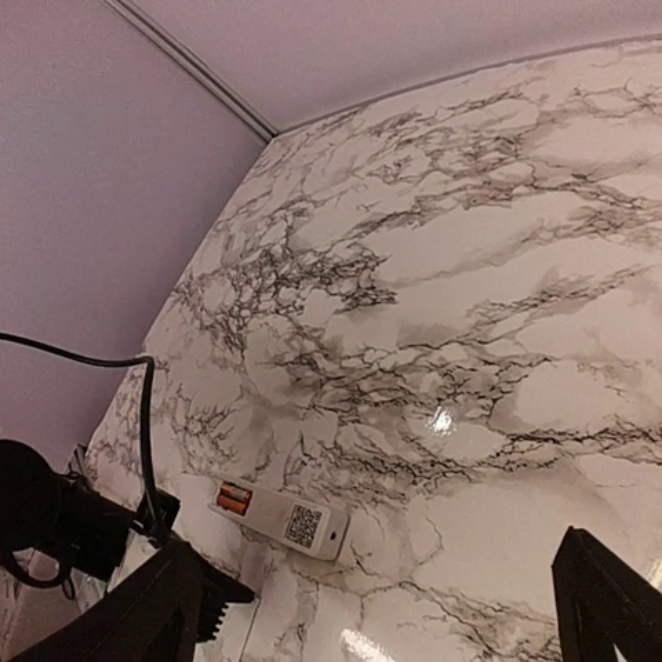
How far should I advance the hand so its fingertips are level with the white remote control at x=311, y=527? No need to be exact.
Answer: Roughly 14 cm.
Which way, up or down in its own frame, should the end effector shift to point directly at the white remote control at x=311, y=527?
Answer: You'd move down.
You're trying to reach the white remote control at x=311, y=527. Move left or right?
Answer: Left, I think.
